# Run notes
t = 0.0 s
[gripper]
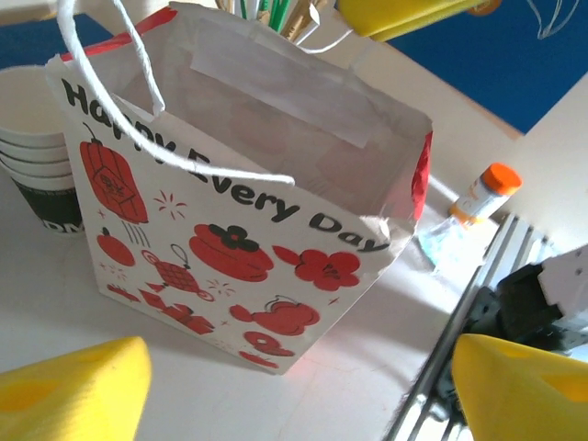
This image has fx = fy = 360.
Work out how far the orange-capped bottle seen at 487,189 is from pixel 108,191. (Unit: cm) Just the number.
51.2
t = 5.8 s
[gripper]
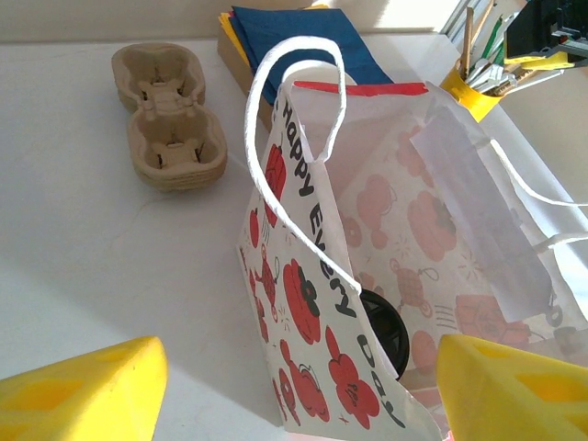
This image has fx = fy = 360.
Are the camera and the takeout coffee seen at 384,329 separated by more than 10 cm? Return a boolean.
true
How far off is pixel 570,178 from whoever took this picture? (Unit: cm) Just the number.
68.8
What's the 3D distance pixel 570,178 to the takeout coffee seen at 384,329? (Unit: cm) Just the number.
62.3
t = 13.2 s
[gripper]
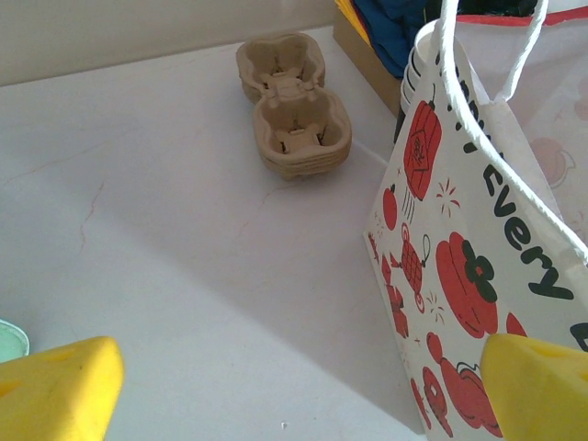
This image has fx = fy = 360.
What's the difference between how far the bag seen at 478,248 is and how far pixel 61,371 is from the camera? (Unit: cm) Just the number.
10.0
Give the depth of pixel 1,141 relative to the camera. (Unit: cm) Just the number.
48.8
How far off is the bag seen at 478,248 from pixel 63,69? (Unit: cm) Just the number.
65.3
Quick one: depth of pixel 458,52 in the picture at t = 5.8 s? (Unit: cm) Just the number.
79.9
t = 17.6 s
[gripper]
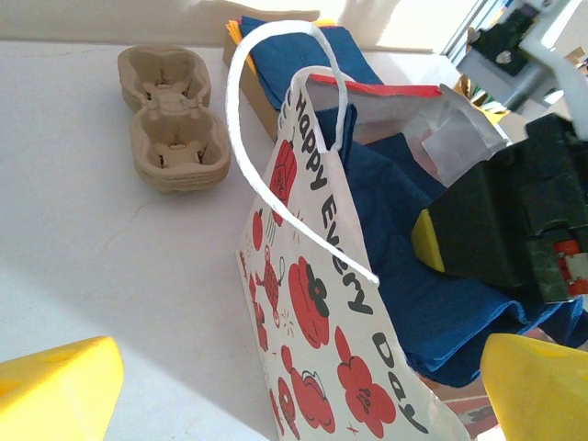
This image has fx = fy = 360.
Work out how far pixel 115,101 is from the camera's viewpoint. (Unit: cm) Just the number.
49.3
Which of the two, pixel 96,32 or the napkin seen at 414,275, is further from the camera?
pixel 96,32
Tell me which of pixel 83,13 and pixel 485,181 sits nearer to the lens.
pixel 485,181
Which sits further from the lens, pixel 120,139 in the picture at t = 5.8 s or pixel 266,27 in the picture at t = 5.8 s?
pixel 266,27 in the picture at t = 5.8 s
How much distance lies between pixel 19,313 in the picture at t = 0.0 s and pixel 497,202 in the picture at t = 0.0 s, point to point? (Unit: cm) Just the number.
61.4
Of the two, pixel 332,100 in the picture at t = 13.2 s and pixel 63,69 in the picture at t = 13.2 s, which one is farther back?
pixel 63,69 in the picture at t = 13.2 s
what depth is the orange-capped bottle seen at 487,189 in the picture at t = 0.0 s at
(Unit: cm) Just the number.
53.8
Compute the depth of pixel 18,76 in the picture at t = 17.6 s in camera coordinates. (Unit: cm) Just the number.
46.9
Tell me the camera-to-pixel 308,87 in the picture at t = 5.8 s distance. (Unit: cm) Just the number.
22.5
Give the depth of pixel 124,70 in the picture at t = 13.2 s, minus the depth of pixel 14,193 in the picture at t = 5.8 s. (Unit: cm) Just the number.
14.8
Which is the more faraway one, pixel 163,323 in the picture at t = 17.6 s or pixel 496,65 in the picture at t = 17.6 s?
pixel 163,323 in the picture at t = 17.6 s
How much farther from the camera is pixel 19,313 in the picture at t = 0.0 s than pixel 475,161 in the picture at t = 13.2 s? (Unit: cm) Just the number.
17.1
